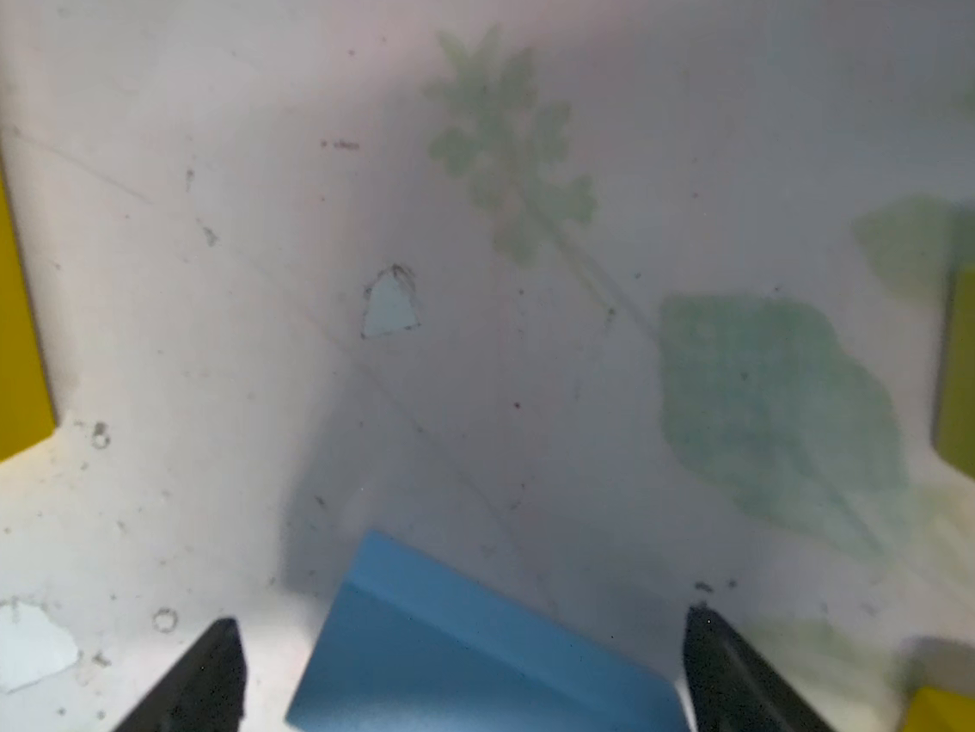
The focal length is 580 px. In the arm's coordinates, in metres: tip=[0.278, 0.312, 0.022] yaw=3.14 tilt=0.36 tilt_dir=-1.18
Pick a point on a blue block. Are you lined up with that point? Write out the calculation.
Blue block: pixel (474, 685)
Spot straight below the gripper: (448, 632)
Gap right in the picture: about 0.004 m
Gap up in the picture: about -0.004 m
Picture right, in the arm's axes = (cos(yaw), sin(yaw)) = (cos(3.14), sin(3.14)) = (-1.000, 0.002)
Picture up, in the arm's axes = (-sin(yaw), cos(yaw)) = (-0.002, -1.000)
Move = gap right * picture right + gap up * picture up = 0.004 * (-1.000, 0.002) + (-0.004) * (-0.002, -1.000) = (-0.004, 0.004) m
Goal = tip + move = (0.278, 0.312) + (-0.004, 0.004) = (0.274, 0.316) m
Distance to move = sqrt((-0.004)^2 + 0.004^2) = 0.006 m
Lined up (within 0.02 m)? 0.006 < 0.02, so yes
